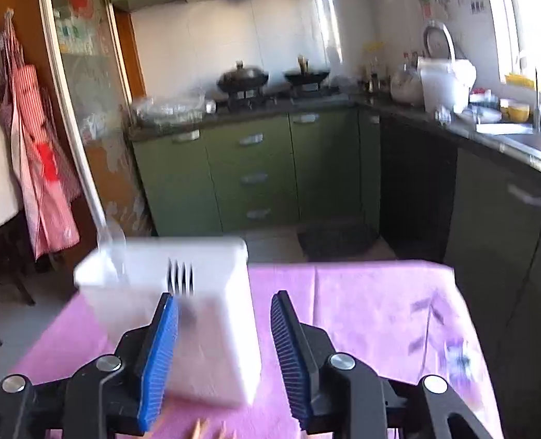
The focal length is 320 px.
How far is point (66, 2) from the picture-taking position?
0.955 meters

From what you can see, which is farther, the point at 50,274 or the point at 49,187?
the point at 50,274

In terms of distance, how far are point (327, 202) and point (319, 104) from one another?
588 millimetres

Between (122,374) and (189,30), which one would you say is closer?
(122,374)

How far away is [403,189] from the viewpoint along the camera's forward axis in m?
1.331

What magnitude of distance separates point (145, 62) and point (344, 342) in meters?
2.168

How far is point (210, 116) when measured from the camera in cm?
167.3

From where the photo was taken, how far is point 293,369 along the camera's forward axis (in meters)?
0.088

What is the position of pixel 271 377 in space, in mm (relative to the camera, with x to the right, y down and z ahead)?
(5, 165, 309)

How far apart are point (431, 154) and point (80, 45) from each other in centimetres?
154.8

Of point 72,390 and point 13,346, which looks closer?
point 72,390

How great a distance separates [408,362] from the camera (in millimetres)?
299

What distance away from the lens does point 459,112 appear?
0.992 metres

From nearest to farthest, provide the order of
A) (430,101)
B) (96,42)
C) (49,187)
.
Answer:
(49,187)
(430,101)
(96,42)

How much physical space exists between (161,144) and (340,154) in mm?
1004

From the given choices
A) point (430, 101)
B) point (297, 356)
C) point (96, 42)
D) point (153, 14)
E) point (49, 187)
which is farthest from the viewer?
point (153, 14)

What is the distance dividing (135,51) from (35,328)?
1877mm

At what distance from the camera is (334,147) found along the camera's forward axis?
1.755 meters

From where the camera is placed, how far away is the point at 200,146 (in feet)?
5.502

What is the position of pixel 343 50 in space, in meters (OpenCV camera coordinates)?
(0.557, -1.196, 2.023)

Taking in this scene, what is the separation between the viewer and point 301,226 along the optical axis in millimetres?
1971

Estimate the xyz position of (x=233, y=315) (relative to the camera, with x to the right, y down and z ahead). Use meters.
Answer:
(-0.025, 0.068, 0.217)

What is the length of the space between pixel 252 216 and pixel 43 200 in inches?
46.28
